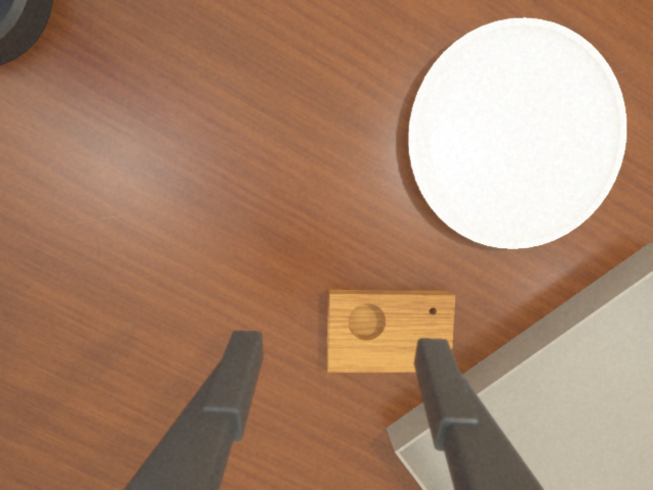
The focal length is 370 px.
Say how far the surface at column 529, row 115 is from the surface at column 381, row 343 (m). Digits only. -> 0.16
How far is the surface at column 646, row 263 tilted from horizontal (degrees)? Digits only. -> 90
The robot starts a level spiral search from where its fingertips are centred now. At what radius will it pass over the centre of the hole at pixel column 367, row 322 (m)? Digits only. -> 0.04
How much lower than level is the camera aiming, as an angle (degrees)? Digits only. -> 83
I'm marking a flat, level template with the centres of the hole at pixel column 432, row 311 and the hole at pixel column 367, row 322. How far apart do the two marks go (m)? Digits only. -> 0.04
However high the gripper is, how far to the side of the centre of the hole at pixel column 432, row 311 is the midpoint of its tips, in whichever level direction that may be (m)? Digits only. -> 0.07
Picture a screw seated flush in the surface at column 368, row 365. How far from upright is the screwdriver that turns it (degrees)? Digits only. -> 0
